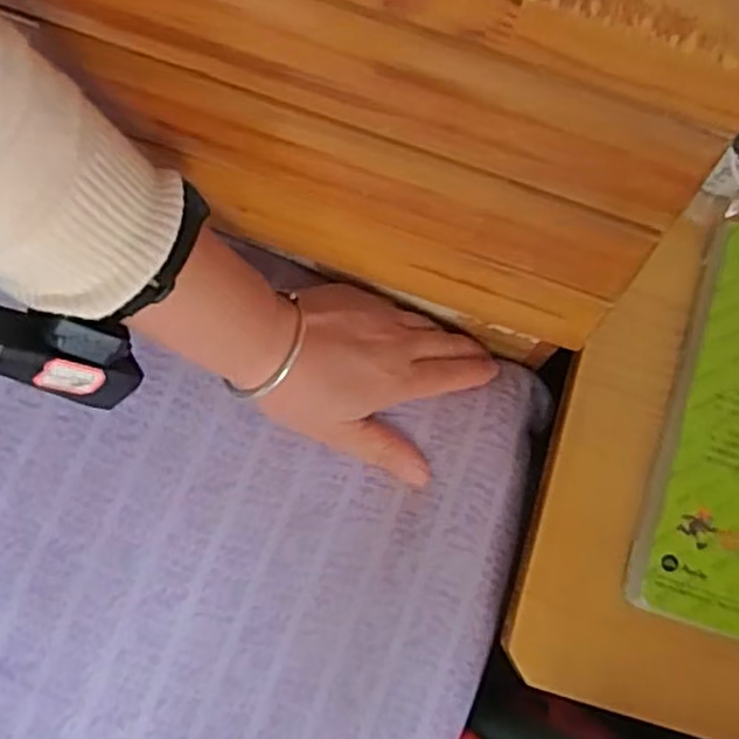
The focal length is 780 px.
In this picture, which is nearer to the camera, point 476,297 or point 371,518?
point 476,297

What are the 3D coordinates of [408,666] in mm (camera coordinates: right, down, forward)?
(21, 157, 406)

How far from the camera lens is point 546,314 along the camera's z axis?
38.0 centimetres

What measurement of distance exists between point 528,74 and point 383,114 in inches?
2.43

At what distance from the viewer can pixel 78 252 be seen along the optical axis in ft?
1.013

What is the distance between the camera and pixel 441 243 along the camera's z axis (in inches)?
14.22

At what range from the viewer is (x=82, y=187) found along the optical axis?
29.8cm

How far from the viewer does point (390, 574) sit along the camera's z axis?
1.380 ft

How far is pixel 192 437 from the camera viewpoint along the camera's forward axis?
43.0 centimetres

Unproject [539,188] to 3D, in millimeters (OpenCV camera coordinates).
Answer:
(68, -72, 311)

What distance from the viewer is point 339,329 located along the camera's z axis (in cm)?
41.3

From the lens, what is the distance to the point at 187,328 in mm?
371

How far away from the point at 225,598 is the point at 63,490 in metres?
0.104

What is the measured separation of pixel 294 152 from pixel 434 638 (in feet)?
0.842

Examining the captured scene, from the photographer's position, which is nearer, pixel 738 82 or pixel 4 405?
pixel 738 82

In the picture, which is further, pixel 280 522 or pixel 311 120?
pixel 280 522

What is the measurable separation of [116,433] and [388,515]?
155 millimetres

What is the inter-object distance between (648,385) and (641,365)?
0.012m

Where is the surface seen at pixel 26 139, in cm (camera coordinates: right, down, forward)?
(-11.7, -7.8, 27.3)

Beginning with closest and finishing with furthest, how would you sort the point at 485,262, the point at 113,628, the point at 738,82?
the point at 738,82 < the point at 485,262 < the point at 113,628

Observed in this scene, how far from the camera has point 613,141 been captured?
0.279 meters

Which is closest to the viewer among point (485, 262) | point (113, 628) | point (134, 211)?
point (134, 211)

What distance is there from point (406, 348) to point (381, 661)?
0.169 m
